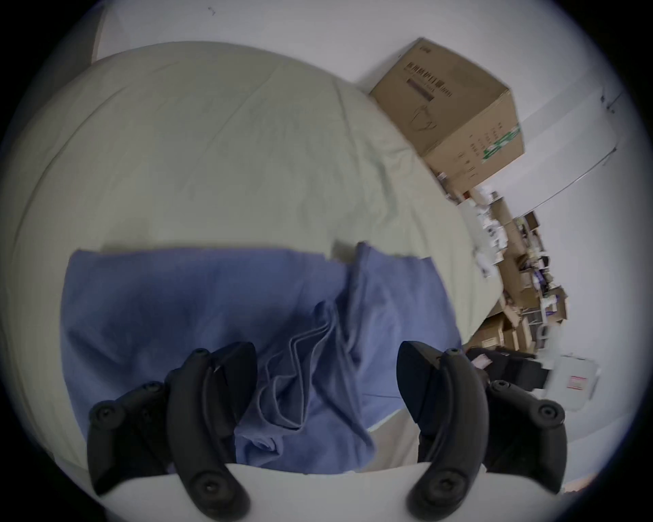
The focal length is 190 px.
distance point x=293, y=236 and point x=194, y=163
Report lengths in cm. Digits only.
13.4
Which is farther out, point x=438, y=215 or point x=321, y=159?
point x=438, y=215
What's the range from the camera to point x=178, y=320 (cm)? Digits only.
10.3
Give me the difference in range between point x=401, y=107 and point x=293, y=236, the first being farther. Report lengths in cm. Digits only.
47.8
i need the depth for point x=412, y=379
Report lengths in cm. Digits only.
8.0
